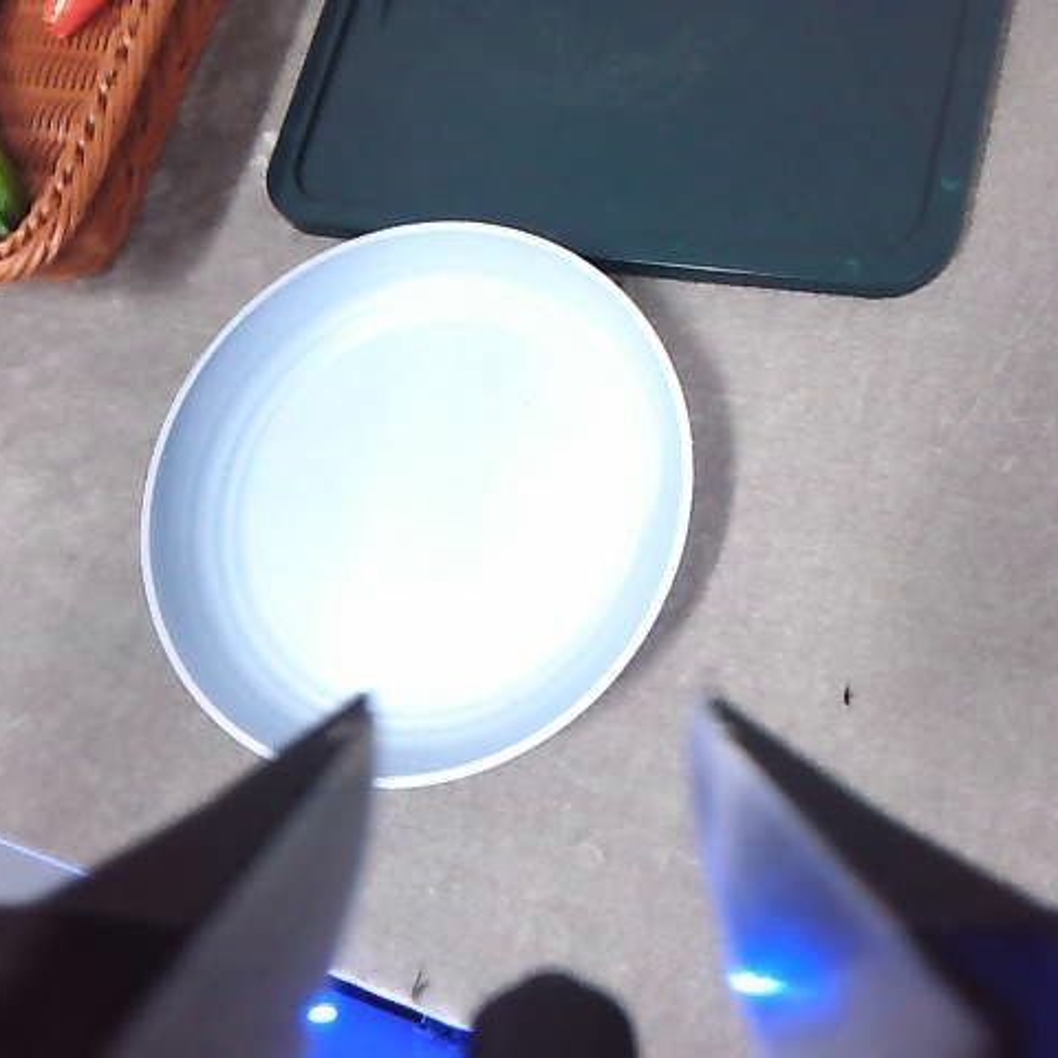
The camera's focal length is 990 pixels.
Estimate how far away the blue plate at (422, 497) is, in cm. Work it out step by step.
Physical size ~ 16.9 cm
Edges: (368, 690), (492, 228)
Apparent size = sqrt((492 - 368)**2 + (690 - 228)**2) = 478 px
Depth = focal length * physical size / apparent size = 990 * 16.9 / 478 = 35.0 cm
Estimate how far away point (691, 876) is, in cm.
30.4
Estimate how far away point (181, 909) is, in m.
0.078
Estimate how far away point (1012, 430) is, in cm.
31.2
